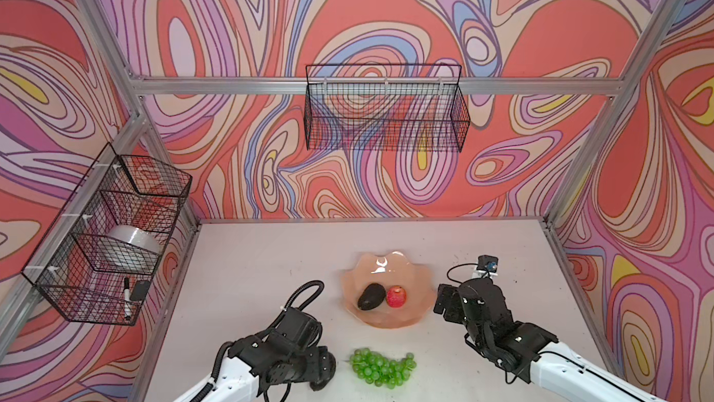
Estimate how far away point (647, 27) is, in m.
0.84
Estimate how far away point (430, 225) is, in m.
1.25
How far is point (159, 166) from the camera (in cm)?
84.2
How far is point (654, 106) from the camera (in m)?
0.85
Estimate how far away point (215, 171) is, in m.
1.13
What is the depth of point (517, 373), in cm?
58.8
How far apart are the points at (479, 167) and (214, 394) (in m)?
0.96
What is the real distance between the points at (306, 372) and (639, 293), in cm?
80.0
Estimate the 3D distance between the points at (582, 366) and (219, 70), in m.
0.97
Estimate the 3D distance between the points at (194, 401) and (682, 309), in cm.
93.5
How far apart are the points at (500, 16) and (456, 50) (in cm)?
11.0
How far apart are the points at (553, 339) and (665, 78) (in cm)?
69.2
